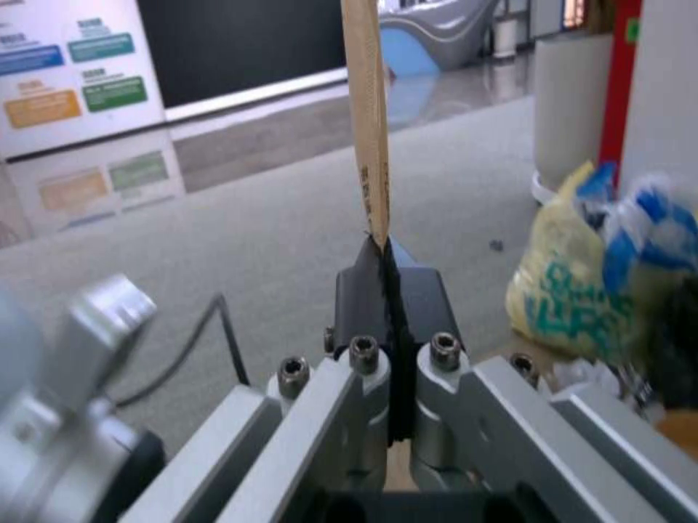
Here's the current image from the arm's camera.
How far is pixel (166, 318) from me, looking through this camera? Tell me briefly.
1.1 meters, roughly.
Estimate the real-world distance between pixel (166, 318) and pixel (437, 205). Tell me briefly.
Estimated: 1.2 meters.
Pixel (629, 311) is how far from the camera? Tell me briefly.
Depth: 0.7 meters.
